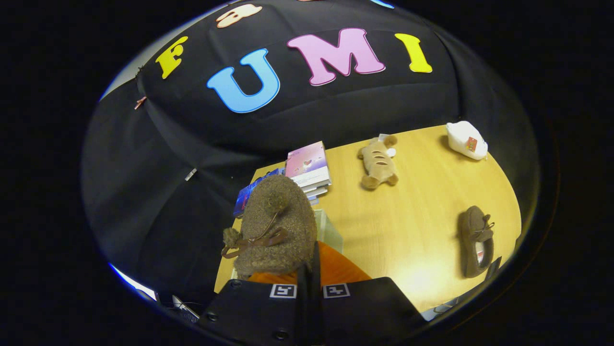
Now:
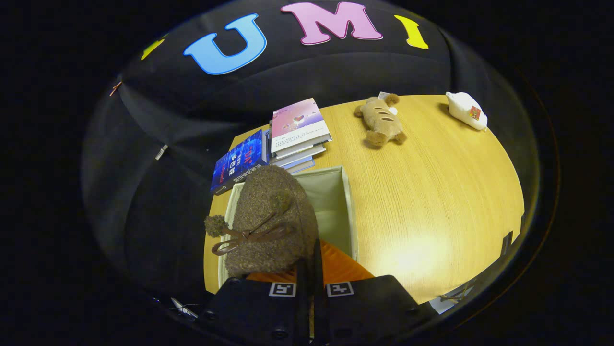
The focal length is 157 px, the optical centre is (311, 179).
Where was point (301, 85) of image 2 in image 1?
[311, 127]
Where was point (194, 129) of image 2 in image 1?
[219, 158]
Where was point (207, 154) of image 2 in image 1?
[232, 182]
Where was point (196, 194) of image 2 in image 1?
[218, 214]
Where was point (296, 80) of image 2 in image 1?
[308, 122]
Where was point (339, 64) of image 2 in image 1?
[345, 105]
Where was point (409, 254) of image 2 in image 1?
hidden
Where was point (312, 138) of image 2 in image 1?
[315, 182]
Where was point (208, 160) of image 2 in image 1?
[232, 188]
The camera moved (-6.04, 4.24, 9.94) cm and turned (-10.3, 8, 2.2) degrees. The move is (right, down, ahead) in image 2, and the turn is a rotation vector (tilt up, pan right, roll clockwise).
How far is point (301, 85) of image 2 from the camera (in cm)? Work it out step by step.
Same point in image 1: (311, 127)
Lens distortion: too large to triangulate
Depth ≈ 55.6 cm
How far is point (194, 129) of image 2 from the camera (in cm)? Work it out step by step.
Same point in image 1: (219, 158)
Lens distortion: too large to triangulate
Depth ≈ 66.1 cm
